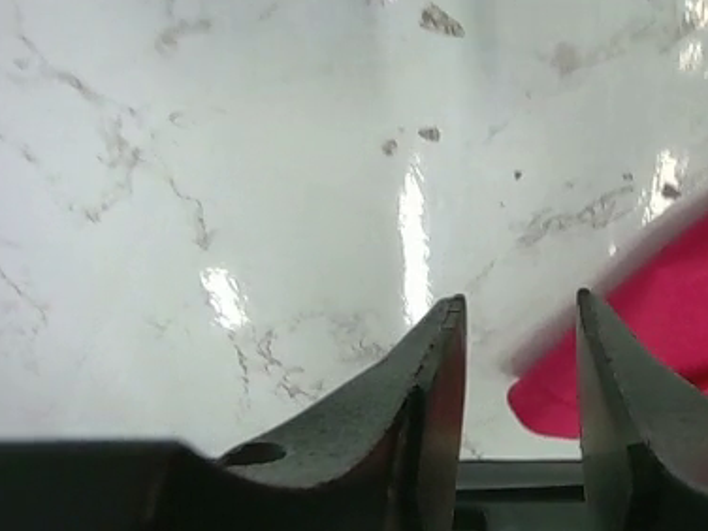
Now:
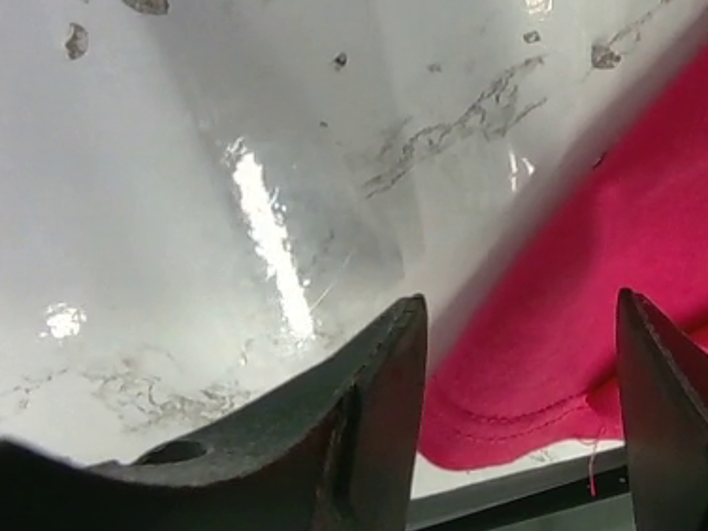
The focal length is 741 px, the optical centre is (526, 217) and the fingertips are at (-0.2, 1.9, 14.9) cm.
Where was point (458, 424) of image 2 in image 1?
[546, 403]
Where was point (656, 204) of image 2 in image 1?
[693, 286]
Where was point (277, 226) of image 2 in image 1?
[460, 258]
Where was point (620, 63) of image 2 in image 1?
[680, 197]
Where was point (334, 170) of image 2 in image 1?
[501, 230]
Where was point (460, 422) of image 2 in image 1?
[547, 402]
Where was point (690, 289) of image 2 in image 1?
out of view
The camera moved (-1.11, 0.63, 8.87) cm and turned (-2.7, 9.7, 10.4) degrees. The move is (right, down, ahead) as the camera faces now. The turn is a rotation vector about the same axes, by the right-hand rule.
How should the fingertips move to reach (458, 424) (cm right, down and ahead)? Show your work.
Same point in image 1: (546, 403)
Lens distortion: small
Corrected for the turn = (546, 403) rotated by (2.7, -9.7, -10.4) degrees = (451, 372)
Disparity in y = 372 − 424 = -52 px
Pixels from centre = 372 − 217 = 155 px
Depth = (focal length × move down − pixels from centre × move ahead) ÷ disparity = (741 × 0.63 − 155 × 8.87) ÷ (-52) = (466.83 − 1374.85) ÷ (-52) = -908.02 ÷ (-52) = 17.5 cm
Right of the camera = (x − centre x) × depth ÷ focal length = (458 − 526) × 17.5 ÷ 741 = -1.6 cm
Down from the camera = (y − centre y) × depth ÷ focal length = (424 − 217) × 17.5 ÷ 741 = 4.9 cm
Offset = (right, down, depth) − fingertips = (-1.6, 4.9, 17.5) − (-0.2, 1.9, 14.9) = (-1.4, 3.0, 2.6) cm
If I closed now, would that point be between the fingertips? no
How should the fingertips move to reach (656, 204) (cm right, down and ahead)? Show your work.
Same point in image 1: (693, 286)
Lens distortion: small
Corrected for the turn = (693, 286) rotated by (2.7, -9.7, -10.4) degrees = (571, 231)
Disparity in x = 571 − 656 = -85 px
Pixels from centre = 571 − 526 = 45 px
Depth = (focal length × move right − pixels from centre × move ahead) ÷ disparity = (741 × (-1.11) − 45 × 8.87) ÷ (-85) = (-822.51 − 399.15) ÷ (-85) = -1221.66 ÷ (-85) = 14.4 cm
Right of the camera = (x − centre x) × depth ÷ focal length = (656 − 526) × 14.4 ÷ 741 = 2.5 cm
Down from the camera = (y − centre y) × depth ÷ focal length = (204 − 217) × 14.4 ÷ 741 = -0.3 cm
Offset = (right, down, depth) − fingertips = (2.5, -0.3, 14.4) − (-0.2, 1.9, 14.9) = (2.7, -2.2, -0.5) cm
If I closed now, would that point be between the fingertips? maybe
